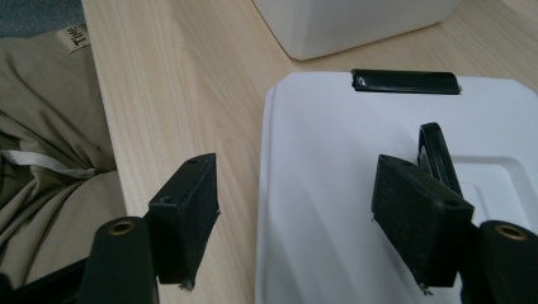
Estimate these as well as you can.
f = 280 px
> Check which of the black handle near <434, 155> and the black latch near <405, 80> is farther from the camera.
the black latch
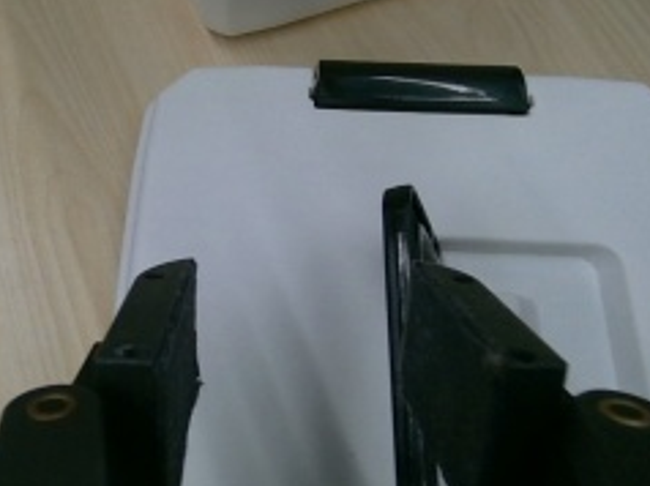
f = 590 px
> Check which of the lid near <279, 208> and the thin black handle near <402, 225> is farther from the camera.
the lid
